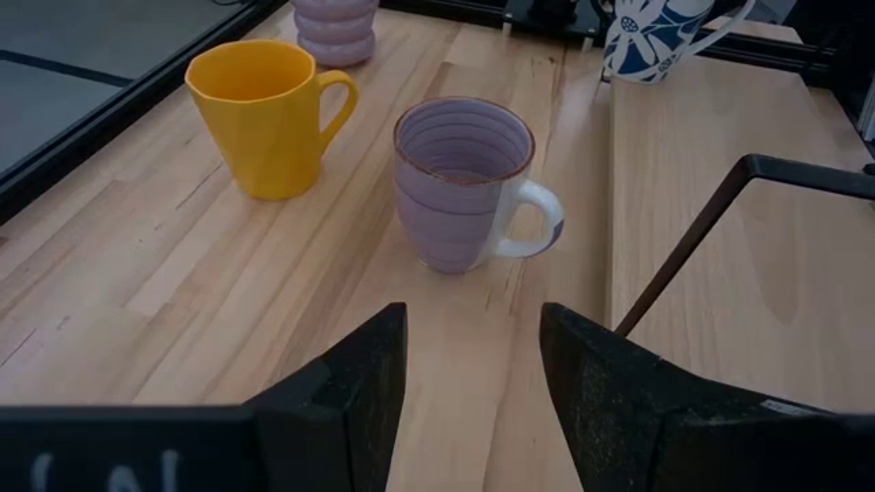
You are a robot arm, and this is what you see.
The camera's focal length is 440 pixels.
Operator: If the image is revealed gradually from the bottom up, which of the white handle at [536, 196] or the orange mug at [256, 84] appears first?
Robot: the white handle
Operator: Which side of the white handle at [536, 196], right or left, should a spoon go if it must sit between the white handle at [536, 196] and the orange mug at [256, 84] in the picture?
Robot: left
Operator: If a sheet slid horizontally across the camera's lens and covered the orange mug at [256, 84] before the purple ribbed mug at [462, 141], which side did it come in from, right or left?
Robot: left
